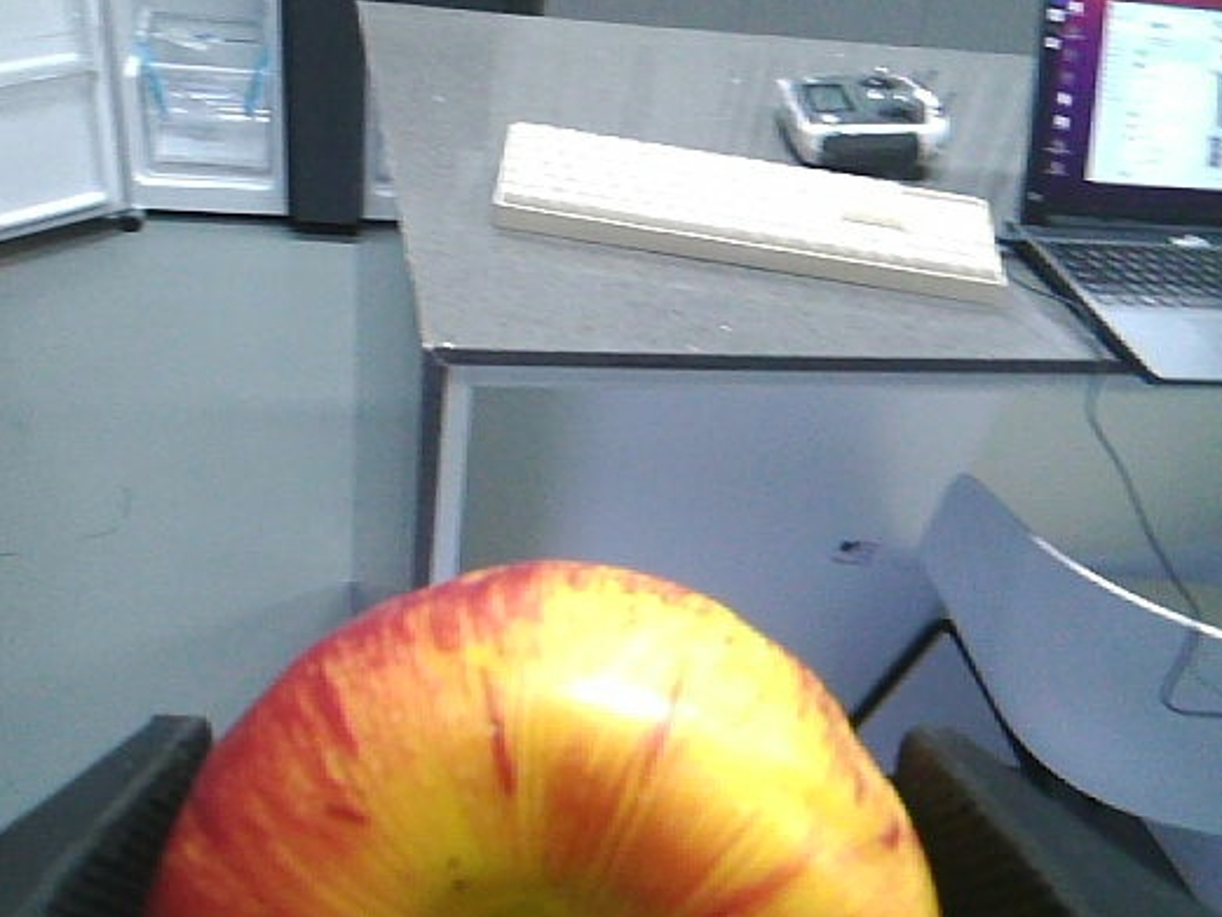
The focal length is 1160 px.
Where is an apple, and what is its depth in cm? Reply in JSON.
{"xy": [564, 814], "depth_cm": 9.2}
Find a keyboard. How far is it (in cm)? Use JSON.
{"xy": [751, 205], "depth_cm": 98.8}
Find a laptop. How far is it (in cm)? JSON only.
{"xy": [1185, 158], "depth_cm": 105.9}
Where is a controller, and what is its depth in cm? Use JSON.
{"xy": [861, 113], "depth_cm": 117.6}
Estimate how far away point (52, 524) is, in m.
2.01
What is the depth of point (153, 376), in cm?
239.5
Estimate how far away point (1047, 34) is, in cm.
100.4
